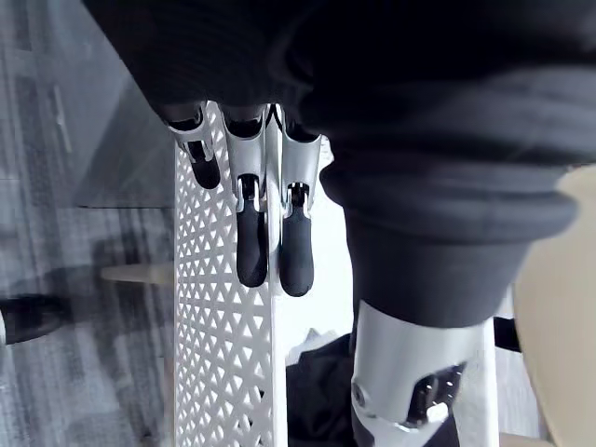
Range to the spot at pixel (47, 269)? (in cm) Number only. 58.4
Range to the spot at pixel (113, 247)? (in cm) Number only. 65.8
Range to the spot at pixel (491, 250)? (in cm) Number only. 6.1
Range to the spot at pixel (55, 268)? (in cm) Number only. 59.2
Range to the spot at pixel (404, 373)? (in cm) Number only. 7.7
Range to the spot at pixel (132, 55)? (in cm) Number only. 7.0
